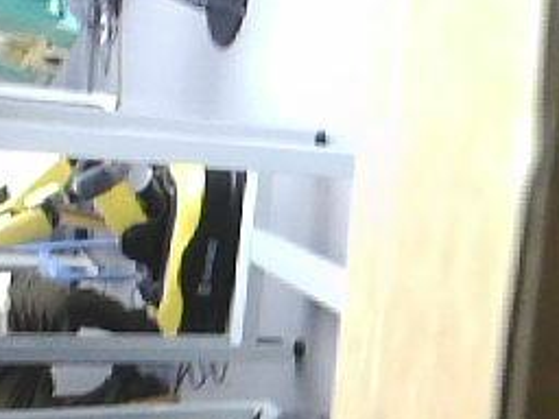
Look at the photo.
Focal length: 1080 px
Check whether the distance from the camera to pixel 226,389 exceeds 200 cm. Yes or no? Yes
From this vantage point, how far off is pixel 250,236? 350.6 cm
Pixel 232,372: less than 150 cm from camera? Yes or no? No
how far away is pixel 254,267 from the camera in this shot 351.5 cm
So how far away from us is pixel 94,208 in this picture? 353.7 cm
